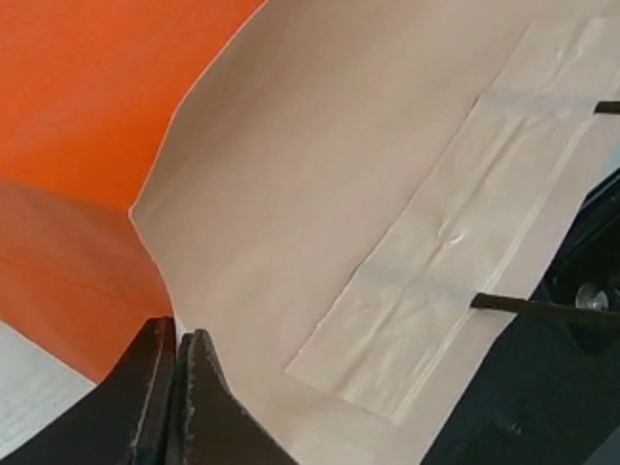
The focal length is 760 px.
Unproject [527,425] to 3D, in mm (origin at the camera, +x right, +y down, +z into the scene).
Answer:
(142, 128, 516)

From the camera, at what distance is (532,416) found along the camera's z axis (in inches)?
20.44

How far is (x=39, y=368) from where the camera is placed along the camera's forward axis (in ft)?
1.191

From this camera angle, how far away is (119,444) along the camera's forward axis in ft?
0.270

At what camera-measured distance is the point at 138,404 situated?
0.097m

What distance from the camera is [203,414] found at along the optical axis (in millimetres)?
94

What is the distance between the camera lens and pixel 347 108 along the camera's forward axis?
31.0 centimetres

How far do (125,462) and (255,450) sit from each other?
0.58 inches

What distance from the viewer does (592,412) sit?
21.52 inches

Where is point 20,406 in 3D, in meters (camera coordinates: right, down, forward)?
(-0.144, 0.087, 0.356)

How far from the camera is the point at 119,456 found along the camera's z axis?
0.079m

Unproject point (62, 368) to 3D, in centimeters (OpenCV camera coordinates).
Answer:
(-12.6, 6.9, 36.9)

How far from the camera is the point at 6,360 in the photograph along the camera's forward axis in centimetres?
35.5
